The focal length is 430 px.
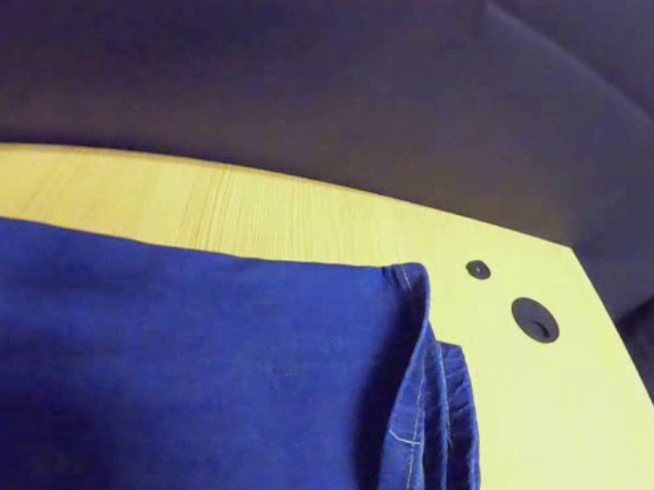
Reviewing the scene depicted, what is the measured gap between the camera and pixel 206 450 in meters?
0.141

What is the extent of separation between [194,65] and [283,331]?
0.691 ft

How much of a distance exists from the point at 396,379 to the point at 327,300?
60 millimetres

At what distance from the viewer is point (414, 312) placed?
0.232 metres

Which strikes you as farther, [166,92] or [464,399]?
[166,92]

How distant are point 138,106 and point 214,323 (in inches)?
8.06

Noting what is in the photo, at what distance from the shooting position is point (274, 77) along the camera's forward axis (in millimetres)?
278

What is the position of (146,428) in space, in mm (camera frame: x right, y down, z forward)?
(-74, 73, 140)

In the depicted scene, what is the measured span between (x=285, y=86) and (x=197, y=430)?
24.9 centimetres

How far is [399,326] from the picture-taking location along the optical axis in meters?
0.224

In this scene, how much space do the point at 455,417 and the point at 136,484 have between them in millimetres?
144

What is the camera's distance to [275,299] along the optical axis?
0.695 feet

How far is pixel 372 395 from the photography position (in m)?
0.184

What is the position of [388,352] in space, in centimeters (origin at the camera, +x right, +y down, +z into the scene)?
(3.1, 6.2, 20.7)

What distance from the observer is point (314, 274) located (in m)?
0.236

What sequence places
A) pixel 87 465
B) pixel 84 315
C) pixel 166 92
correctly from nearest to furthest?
pixel 87 465 → pixel 84 315 → pixel 166 92

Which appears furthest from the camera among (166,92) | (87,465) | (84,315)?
(166,92)

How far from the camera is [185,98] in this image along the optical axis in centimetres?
28.2

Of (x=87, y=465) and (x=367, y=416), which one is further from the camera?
(x=367, y=416)

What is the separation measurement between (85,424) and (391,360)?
148mm

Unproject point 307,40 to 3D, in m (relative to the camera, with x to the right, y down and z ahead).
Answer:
(-0.022, -0.155, 0.255)

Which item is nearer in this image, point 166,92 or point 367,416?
point 367,416

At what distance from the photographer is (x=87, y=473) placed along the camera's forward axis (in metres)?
0.118
